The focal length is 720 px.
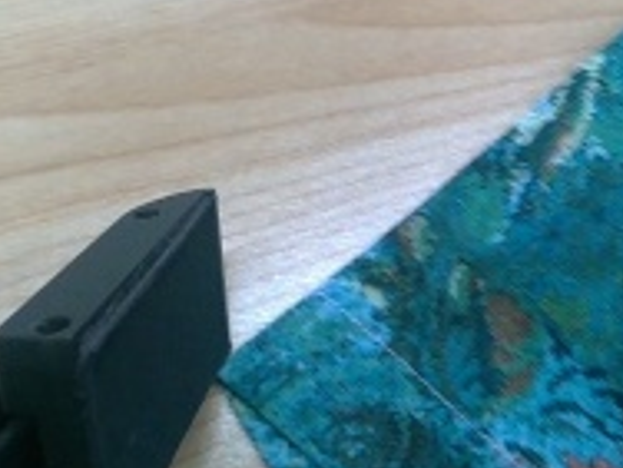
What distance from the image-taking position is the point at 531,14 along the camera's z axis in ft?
0.439

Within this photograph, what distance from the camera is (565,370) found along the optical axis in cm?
10.5

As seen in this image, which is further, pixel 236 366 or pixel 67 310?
pixel 236 366

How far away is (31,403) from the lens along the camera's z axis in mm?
67

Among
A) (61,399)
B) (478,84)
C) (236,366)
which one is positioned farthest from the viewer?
(478,84)

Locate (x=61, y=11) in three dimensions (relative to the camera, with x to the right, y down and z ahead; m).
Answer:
(-0.042, -0.038, 0.129)

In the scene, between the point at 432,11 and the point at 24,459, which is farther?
the point at 432,11

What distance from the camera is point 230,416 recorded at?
0.104 meters

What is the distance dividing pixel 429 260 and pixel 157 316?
0.049 meters

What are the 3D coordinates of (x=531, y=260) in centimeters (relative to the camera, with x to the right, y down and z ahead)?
(3.5, 0.4, 11.1)

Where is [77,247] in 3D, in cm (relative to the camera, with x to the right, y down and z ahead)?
(-3.3, 0.2, 11.3)

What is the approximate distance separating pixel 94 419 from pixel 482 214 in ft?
0.225

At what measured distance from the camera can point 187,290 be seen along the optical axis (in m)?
0.082

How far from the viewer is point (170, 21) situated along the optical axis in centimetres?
12.9

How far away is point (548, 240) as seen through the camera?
0.368ft

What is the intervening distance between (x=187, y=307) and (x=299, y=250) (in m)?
0.034

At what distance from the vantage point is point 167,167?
0.388 ft

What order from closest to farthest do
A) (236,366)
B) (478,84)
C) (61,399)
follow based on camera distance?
(61,399) < (236,366) < (478,84)

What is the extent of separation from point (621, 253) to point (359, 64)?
0.056m

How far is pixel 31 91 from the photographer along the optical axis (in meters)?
0.123

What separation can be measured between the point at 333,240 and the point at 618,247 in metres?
0.046

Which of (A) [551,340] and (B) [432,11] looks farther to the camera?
(B) [432,11]
